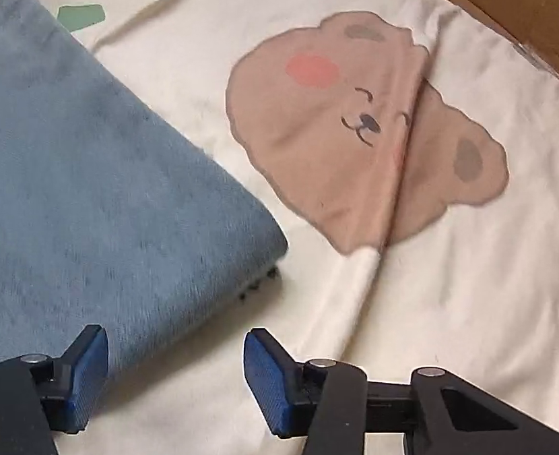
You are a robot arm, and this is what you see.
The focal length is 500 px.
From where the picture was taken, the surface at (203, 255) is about 22 centimetres away.
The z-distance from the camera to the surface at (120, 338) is 19 centimetres.
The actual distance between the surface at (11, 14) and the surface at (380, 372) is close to 32 centimetres.
